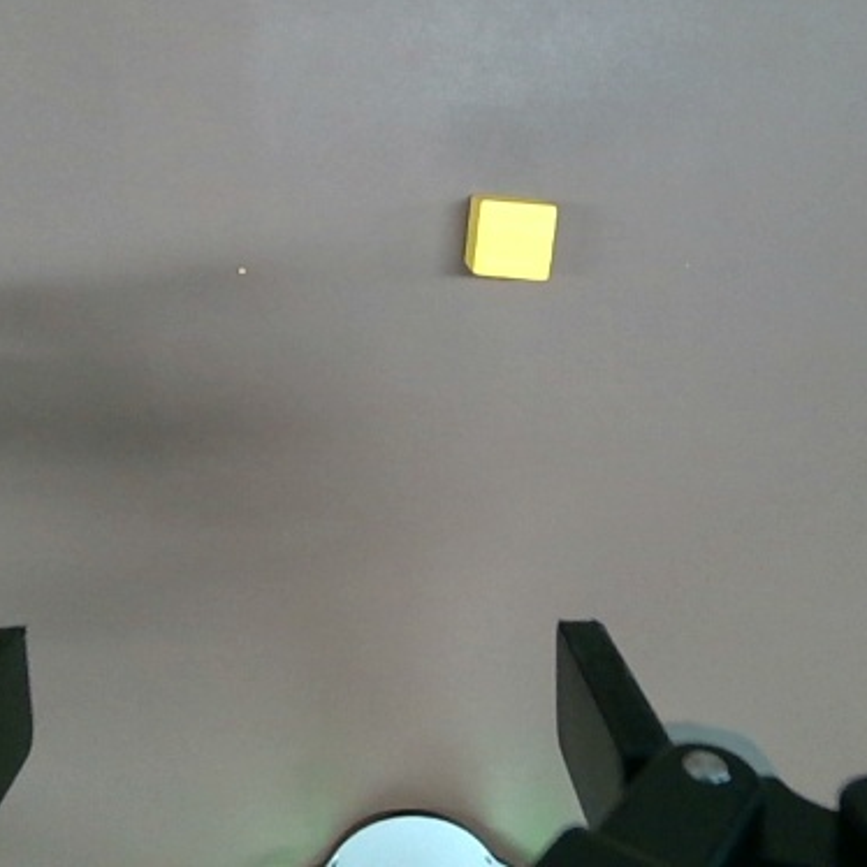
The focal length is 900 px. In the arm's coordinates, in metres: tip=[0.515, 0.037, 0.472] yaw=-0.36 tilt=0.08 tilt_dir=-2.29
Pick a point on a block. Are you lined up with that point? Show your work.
Block: pixel (515, 239)
Spot straight below the gripper: (350, 268)
Offset right in the picture ~ 0.108 m
Offset up in the picture ~ 0.025 m
Picture right, in the arm's axes = (cos(yaw), sin(yaw)) = (cos(-0.36), sin(-0.36)) = (0.936, -0.352)
Picture up, in the arm's axes = (-sin(yaw), cos(yaw)) = (0.352, 0.936)
Move = offset right * picture right + offset up * picture up = 0.108 * (0.936, -0.352) + 0.025 * (0.352, 0.936) = (0.110, -0.015) m
Target = tip + move = (0.515, 0.037) + (0.110, -0.015) = (0.625, 0.022) m
Length of the move = sqrt(0.110**2 + (-0.015)**2) = 0.111 m
Lined up (within 0.02 m)? 0.111 >= 0.02, so no
